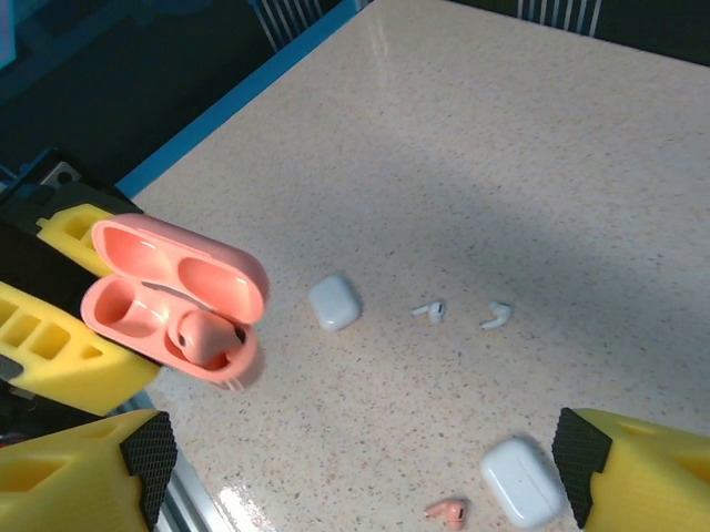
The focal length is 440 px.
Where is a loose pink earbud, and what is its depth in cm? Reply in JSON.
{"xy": [447, 512], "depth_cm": 33.2}
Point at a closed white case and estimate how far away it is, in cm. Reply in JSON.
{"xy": [521, 482], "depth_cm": 32.1}
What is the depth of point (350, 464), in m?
0.380
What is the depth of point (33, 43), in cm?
55.1
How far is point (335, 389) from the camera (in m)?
0.419
